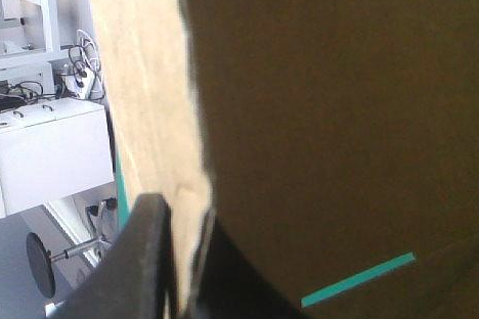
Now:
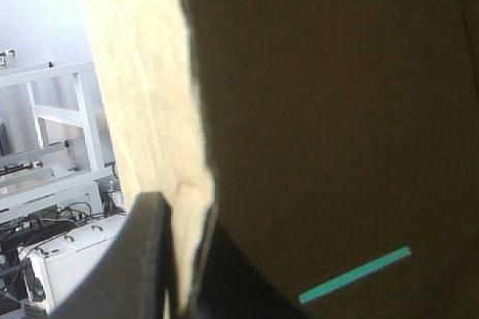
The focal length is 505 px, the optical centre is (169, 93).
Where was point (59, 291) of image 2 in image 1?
[5, 162]
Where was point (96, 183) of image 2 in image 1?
[50, 64]
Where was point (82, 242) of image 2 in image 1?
[31, 119]
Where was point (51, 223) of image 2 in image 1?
[1, 98]
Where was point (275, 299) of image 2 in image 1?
on the gripper
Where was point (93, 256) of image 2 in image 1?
[41, 133]
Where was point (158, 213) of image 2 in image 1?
on the gripper
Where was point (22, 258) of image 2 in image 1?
out of view
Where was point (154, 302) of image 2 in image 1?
on the gripper
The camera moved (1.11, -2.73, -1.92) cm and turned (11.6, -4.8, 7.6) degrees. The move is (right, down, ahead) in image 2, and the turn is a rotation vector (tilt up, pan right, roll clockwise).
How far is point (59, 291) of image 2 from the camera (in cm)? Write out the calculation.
Same point in image 1: (5, 162)
Lens distortion: small
Without the rotation = (5, 162) rotated by (-11.6, 4.8, -7.6) degrees = (61, 287)
Disparity in y = 287 - 291 = -4 px, too small to triangulate
Depth ≈ 294.4 cm
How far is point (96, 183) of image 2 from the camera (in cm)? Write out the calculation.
Same point in image 1: (50, 64)
Lens distortion: small
Without the rotation = (50, 64) rotated by (-11.6, 4.8, -7.6) degrees = (97, 179)
Disparity in y = 179 - 183 = -4 px, too small to triangulate
Depth ≈ 360.4 cm
